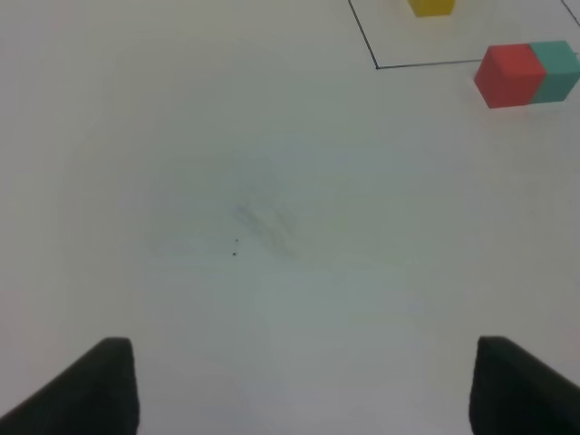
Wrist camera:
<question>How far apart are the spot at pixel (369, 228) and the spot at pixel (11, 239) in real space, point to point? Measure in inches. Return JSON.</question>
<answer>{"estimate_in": 10.1}</answer>
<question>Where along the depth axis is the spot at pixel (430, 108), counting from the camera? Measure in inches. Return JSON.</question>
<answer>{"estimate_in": 19.6}</answer>
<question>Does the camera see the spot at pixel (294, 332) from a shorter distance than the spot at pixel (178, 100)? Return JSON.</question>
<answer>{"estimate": true}</answer>
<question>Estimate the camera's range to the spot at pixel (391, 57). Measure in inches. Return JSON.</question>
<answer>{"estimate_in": 21.0}</answer>
